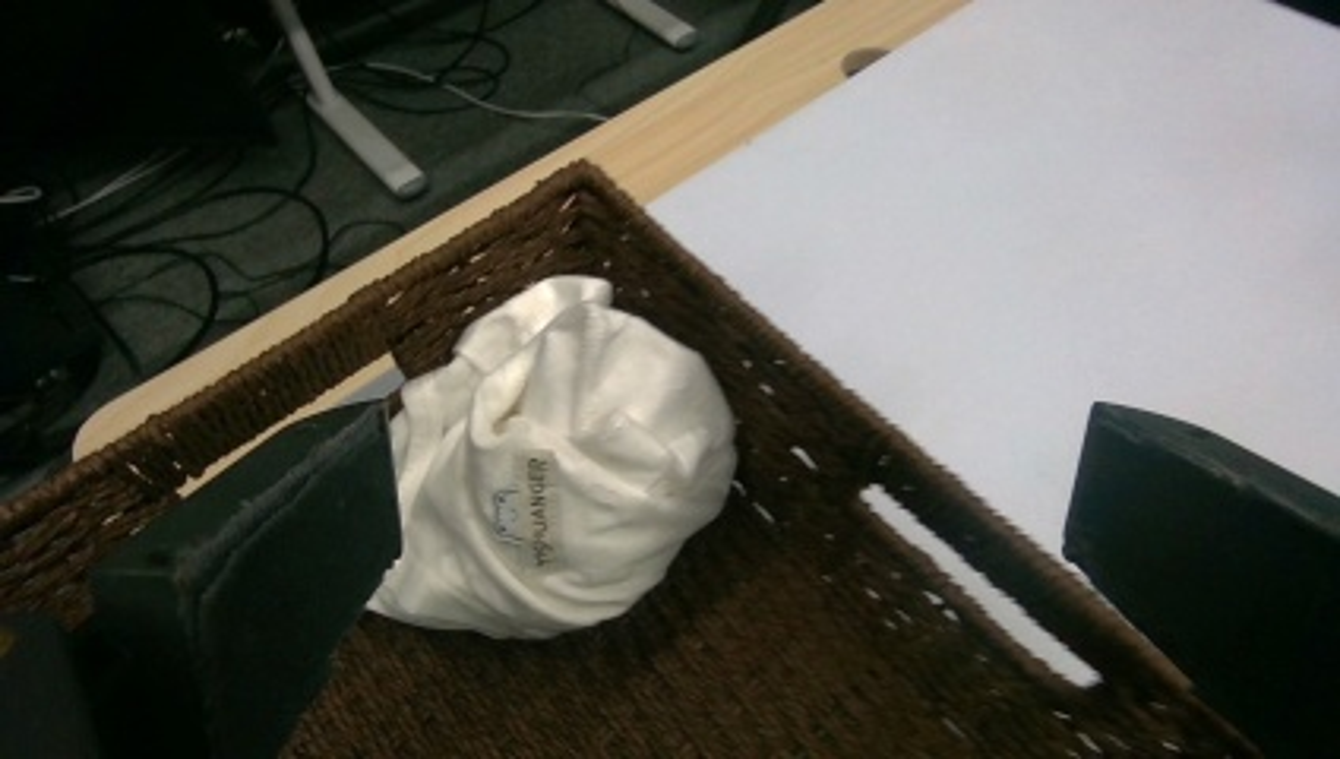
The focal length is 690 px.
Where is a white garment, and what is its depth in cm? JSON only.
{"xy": [564, 450], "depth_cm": 21.2}
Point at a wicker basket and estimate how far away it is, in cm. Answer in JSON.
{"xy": [807, 646], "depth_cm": 26.5}
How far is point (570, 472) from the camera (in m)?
0.21
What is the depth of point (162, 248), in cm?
129.5
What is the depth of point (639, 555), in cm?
23.0
